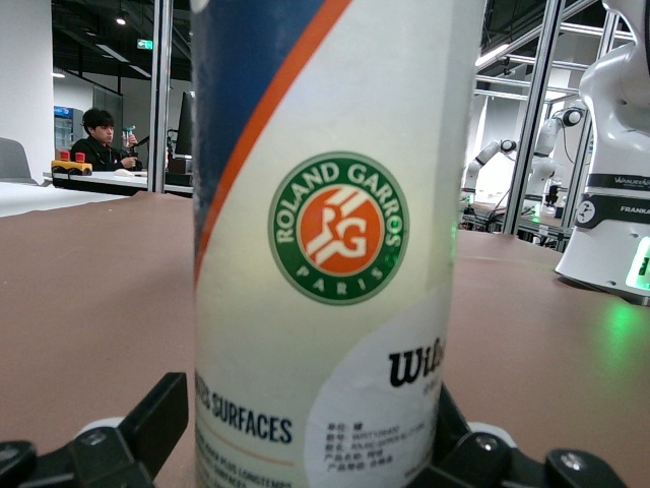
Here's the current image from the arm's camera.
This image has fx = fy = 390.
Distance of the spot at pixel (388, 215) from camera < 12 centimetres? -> yes
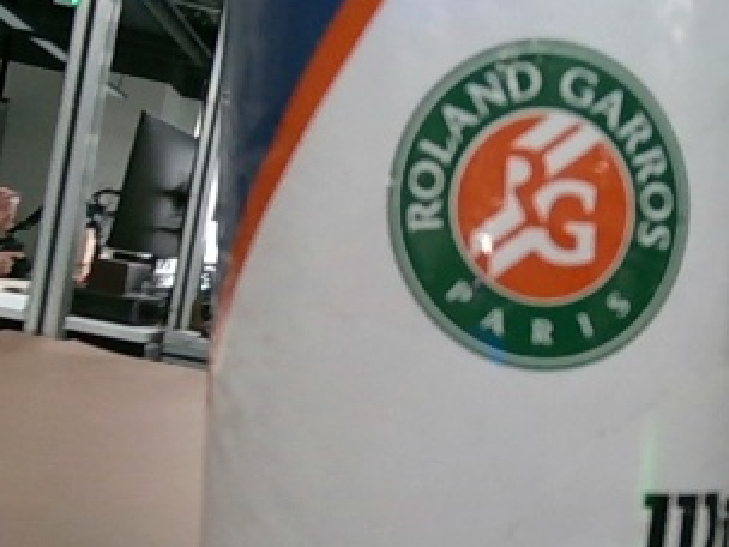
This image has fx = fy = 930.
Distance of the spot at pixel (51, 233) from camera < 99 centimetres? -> no
